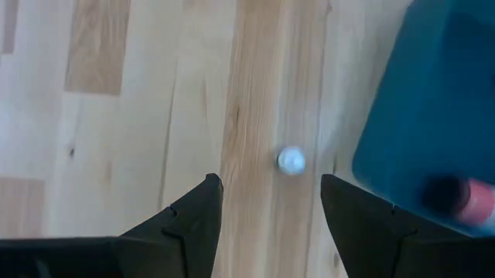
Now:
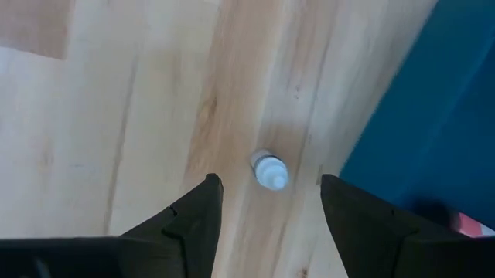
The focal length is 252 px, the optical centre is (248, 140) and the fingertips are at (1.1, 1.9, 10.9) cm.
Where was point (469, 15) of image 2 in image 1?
[429, 13]
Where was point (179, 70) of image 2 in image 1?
[206, 93]
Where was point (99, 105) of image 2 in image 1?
[147, 126]
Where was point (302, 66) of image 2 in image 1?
[304, 79]
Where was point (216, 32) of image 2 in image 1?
[232, 60]
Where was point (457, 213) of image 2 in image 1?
[467, 181]
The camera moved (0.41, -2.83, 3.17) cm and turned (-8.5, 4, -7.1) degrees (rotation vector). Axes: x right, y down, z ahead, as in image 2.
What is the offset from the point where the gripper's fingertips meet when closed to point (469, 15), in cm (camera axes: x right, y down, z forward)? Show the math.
In image 1: (429, 13)
Lens distortion: small
Without the rotation = (429, 13) rotated by (8.5, -4, 7.1) degrees = (434, -6)
Shift in x = 434 - 469 = -35 px
Pixels from centre = 434 - 248 = 186 px
Depth = (focal length * move right - pixels from centre * move ahead) / shift = (252 * 0.41 - 186 * 3.17) / (-35) = (103.32 - 589.62) / (-35) = -486.3 / (-35) = 13.9 cm
Right of the camera ≈ 12.4 cm
Down from the camera ≈ -7.0 cm
From the fingertips = (right, down, depth) - fingertips = (12.4, -7.0, 13.9) - (1.1, 1.9, 10.9) = (11.3, -8.9, 3.0) cm
Between the fingers? no
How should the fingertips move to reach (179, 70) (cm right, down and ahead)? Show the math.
In image 1: (206, 93)
Lens distortion: small
Without the rotation = (206, 93) rotated by (8.5, -4, 7.1) degrees = (194, 46)
Shift in y = 46 - 70 = -24 px
Pixels from centre = 46 - 140 = -94 px
Depth = (focal length * move down - pixels from centre * move ahead) / shift = (252 * (-2.83) - (-94) * 3.17) / (-24) = (-713.16 - (-297.98)) / (-24) = -415.18 / (-24) = 17.3 cm
Right of the camera = (x - centre x) * depth / focal length = (179 - 248) * 17.3 / 252 = -4.7 cm
Down from the camera = (y - centre y) * depth / focal length = (70 - 140) * 17.3 / 252 = -4.8 cm
From the fingertips = (right, down, depth) - fingertips = (-4.7, -4.8, 17.3) - (1.1, 1.9, 10.9) = (-5.8, -6.7, 6.4) cm
Between the fingers? no
